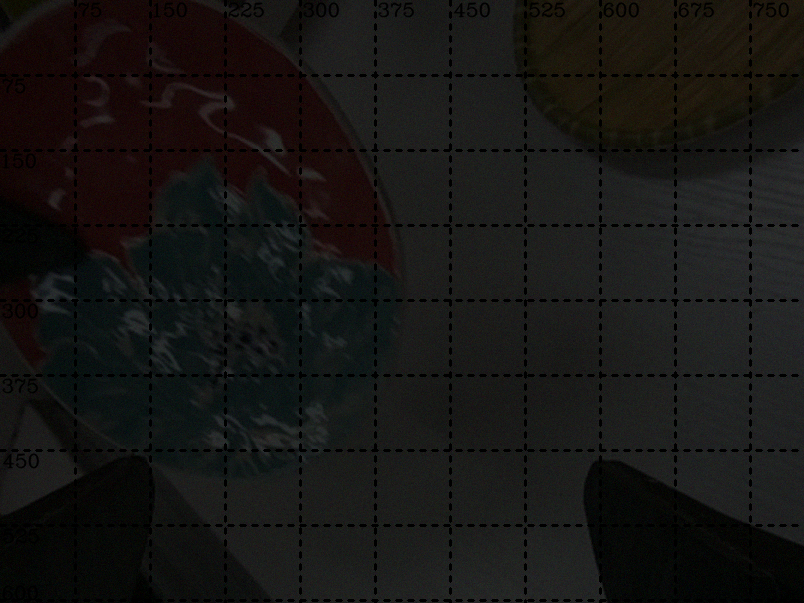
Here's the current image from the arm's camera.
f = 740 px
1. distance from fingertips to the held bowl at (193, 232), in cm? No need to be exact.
20
